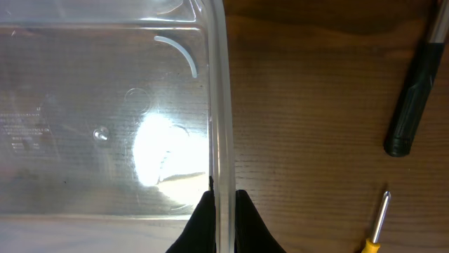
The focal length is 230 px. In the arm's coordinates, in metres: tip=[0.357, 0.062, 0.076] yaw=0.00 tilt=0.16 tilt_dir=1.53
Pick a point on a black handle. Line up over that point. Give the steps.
Black handle: at (418, 86)
Spot straight below the gripper: (222, 140)
Error right in the image ≈ 0.137 m
Error up in the image ≈ 0.044 m
Image right, in the arm's axes = (cos(yaw), sin(yaw)) = (cos(0.00), sin(0.00)) = (1.000, 0.000)
Image up, in the arm's axes = (-sin(yaw), cos(yaw)) = (0.000, 1.000)
Move = error right × image right + error up × image up = 0.137 × (1.000, 0.000) + 0.044 × (0.000, 1.000) = (0.137, 0.044) m
New position = tip + move = (0.357, 0.062) + (0.137, 0.044) = (0.494, 0.106) m
Distance to move = √(0.137² + 0.044²) = 0.144 m
Lined up to begin with (within 0.02 m)? 0.144 ≥ 0.02, so no
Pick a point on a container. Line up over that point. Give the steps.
Container: at (116, 121)
Spot straight below the gripper: (222, 140)
Error right in the image ≈ -0.083 m
Error up in the image ≈ 0.013 m
Image right, in the arm's axes = (cos(yaw), sin(yaw)) = (cos(0.00), sin(0.00)) = (1.000, 0.000)
Image up, in the arm's axes = (-sin(yaw), cos(yaw)) = (0.000, 1.000)
Move = error right × image right + error up × image up = -0.083 × (1.000, 0.000) + 0.013 × (0.000, 1.000) = (-0.083, 0.013) m
New position = tip + move = (0.357, 0.062) + (-0.083, 0.013) = (0.274, 0.075) m
Distance to move = √((-0.083)² + 0.013²) = 0.084 m
Lined up to begin with (within 0.02 m)? 0.084 ≥ 0.02, so no
